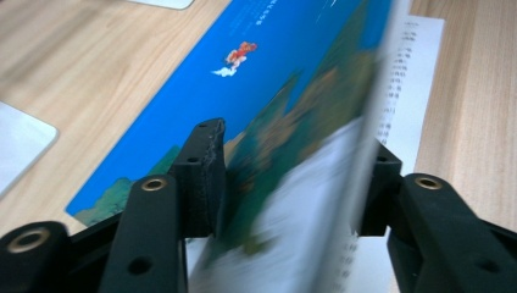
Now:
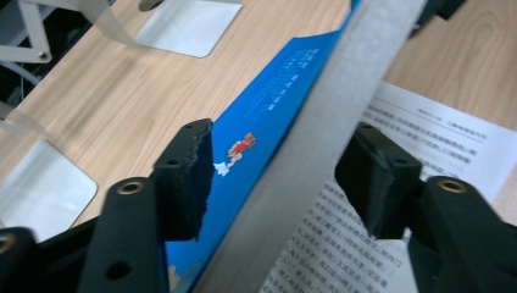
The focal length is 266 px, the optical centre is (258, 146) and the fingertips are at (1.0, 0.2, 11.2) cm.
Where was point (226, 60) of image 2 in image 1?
[207, 12]
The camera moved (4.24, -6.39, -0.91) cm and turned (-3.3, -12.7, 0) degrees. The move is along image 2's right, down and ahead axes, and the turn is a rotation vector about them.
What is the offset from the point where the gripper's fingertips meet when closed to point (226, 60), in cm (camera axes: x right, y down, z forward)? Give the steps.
In image 1: (207, 12)
Lens distortion: small
Without the rotation = (207, 12) rotated by (3.3, 12.7, 0) degrees = (266, -5)
Disparity in y = -5 - 60 = -65 px
Pixels from centre = -5 - 146 = -151 px
Depth = (focal length · move down - pixels from centre · move ahead) / disparity = (266 · (-6.39) - (-151) · (-0.91)) / (-65) = (-1699.74 - 137.41) / (-65) = -1837.15 / (-65) = 28.3 cm
Right of the camera = (x - centre x) · depth / focal length = (226 - 258) · 28.3 / 266 = -3.4 cm
Down from the camera = (y - centre y) · depth / focal length = (60 - 146) · 28.3 / 266 = -9.1 cm
From the fingertips = (right, down, depth) - fingertips = (-3.4, -9.1, 28.3) - (1.0, 0.2, 11.2) = (-4.4, -9.3, 17.1) cm
Between the fingers? no
